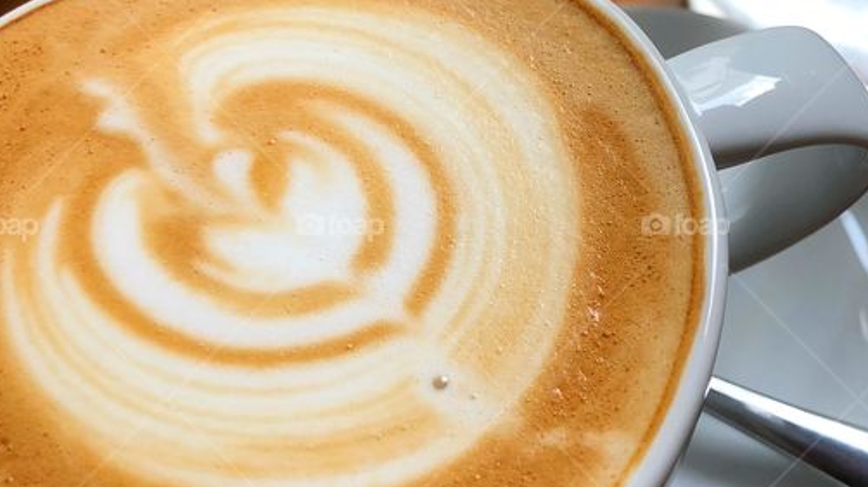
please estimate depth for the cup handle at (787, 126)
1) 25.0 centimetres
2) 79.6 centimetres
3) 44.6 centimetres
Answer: 1) 25.0 centimetres
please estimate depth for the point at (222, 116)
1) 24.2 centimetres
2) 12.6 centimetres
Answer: 1) 24.2 centimetres
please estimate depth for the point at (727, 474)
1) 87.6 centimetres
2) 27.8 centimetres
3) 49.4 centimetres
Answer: 2) 27.8 centimetres
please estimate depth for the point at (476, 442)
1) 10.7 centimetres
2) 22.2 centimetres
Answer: 2) 22.2 centimetres
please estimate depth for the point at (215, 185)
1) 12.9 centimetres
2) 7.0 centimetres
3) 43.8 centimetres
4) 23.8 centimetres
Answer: 4) 23.8 centimetres
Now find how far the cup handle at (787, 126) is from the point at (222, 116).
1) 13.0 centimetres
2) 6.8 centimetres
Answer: 2) 6.8 centimetres
